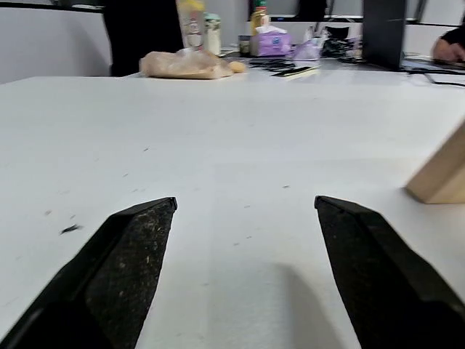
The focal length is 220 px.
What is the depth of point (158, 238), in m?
0.084
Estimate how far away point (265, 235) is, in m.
0.121
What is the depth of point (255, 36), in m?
0.809
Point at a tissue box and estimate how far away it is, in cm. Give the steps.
Position in the image: (267, 43)
Edge pixels: (250, 44), (290, 43)
Apparent span = √((290 - 250)² + (44 - 43)²) = 40 px
Physical span ≈ 15.0 cm
Depth = focal length × physical span / apparent span = 220 × 15.0 / 40 = 82.5 cm
